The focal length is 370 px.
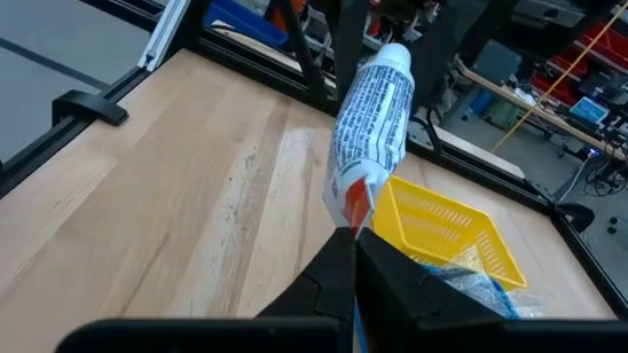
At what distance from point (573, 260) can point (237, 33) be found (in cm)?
70.5

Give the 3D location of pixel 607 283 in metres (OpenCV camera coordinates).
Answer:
(0.450, 0.164, 0.560)

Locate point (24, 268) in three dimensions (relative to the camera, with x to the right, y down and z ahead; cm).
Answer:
(-18.4, 5.9, 23.2)

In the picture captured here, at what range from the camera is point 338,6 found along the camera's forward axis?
0.162m

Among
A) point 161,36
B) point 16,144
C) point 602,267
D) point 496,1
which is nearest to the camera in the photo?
point 496,1

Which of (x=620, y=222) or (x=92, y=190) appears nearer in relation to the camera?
(x=92, y=190)

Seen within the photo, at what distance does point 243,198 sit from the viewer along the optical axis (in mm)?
371

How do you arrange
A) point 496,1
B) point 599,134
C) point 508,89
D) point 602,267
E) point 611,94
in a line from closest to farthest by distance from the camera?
1. point 496,1
2. point 602,267
3. point 508,89
4. point 599,134
5. point 611,94

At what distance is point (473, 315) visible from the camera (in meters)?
0.057

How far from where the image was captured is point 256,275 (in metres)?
0.308

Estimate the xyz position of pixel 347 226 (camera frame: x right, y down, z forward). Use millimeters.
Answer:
(9, 14, 104)

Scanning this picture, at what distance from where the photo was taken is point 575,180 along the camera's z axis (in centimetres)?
267.6

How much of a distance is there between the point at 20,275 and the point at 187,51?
0.415 m

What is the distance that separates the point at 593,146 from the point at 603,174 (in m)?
0.653

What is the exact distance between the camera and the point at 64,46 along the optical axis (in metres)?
1.912

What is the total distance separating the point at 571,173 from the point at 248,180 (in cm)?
510.4

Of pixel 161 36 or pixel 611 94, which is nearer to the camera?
pixel 161 36

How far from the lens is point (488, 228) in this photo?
0.439 metres

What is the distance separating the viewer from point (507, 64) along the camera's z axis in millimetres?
2089

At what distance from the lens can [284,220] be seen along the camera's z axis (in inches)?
14.70

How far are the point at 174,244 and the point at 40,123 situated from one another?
154.6 cm

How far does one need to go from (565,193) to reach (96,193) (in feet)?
10.535

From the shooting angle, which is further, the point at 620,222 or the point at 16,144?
the point at 620,222
